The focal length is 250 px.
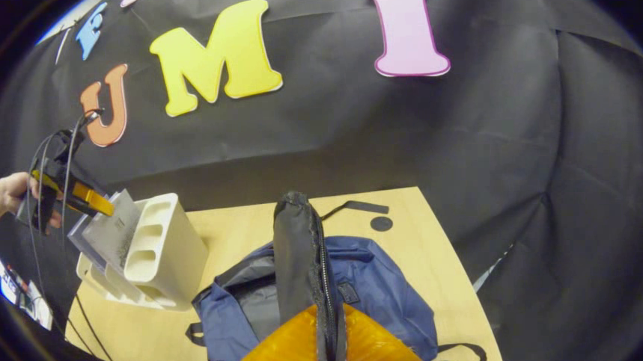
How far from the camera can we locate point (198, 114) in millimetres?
621

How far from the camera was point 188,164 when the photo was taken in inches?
27.30

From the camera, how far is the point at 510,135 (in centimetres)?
52.4

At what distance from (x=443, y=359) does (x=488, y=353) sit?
9.1cm

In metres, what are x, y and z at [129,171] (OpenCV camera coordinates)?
(-0.714, -0.078, 0.721)

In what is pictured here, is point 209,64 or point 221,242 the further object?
point 221,242

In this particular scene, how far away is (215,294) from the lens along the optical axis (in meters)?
0.41

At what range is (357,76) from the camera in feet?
1.73

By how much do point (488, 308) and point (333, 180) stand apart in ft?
2.94

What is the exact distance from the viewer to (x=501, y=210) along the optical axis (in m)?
0.63

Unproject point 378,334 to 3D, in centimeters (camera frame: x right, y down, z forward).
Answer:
(2.6, 7.9, 9.0)

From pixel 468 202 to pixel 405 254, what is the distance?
1.072 feet

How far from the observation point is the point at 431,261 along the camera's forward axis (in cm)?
46.9

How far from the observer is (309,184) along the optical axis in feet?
2.37

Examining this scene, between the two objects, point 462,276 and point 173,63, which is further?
point 173,63

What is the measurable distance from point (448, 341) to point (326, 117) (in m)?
0.60

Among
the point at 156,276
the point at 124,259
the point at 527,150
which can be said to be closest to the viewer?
the point at 156,276

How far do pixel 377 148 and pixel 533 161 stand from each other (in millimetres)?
486

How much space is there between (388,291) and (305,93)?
1.699 feet

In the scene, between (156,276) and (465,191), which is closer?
(156,276)

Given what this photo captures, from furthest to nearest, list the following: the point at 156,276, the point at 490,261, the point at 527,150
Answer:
the point at 490,261, the point at 527,150, the point at 156,276

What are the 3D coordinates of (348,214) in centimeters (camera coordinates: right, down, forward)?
(7.4, 10.4, 66.0)

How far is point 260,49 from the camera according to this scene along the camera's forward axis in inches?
20.27
